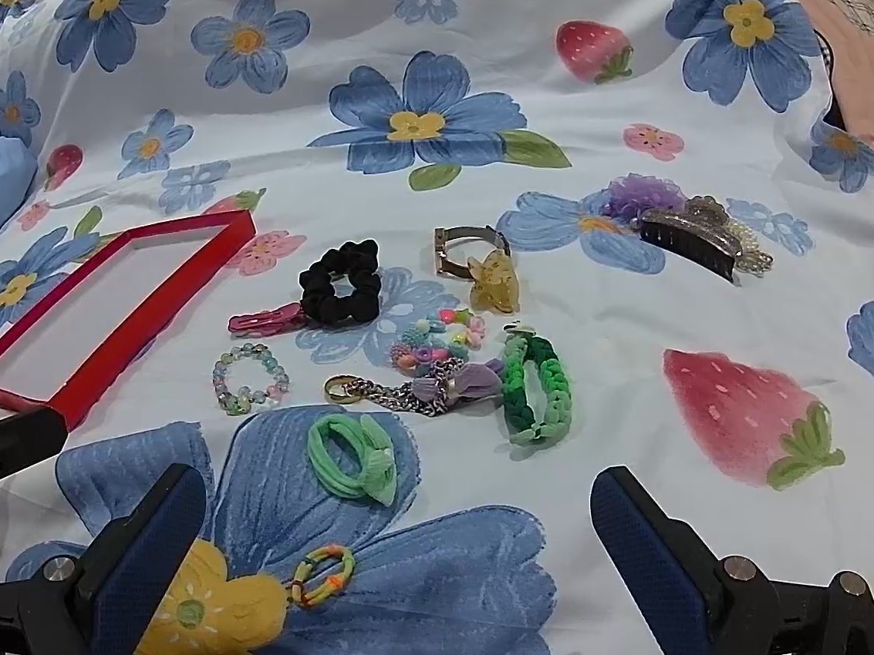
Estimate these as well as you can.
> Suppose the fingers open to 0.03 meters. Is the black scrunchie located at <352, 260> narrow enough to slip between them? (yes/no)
No
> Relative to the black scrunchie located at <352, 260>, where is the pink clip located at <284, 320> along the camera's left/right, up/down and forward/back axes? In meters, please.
left: 0.046; down: 0.045; back: 0.022
